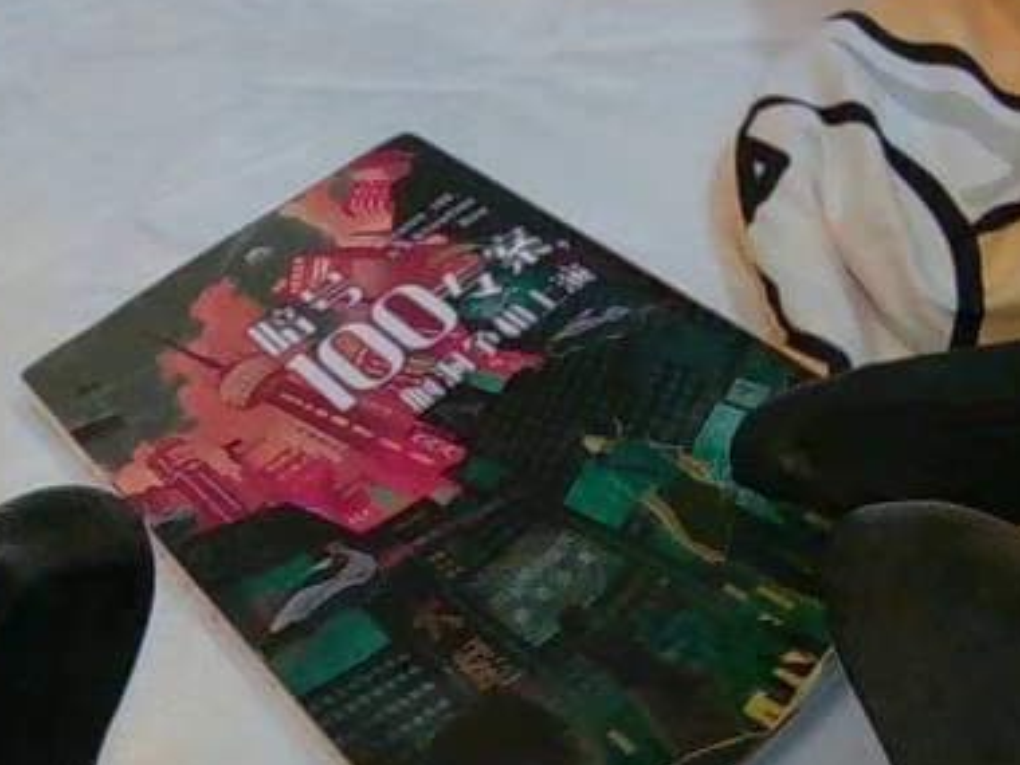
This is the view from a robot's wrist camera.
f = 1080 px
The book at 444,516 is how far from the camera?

~25.2 centimetres.

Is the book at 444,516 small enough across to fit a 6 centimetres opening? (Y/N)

N.

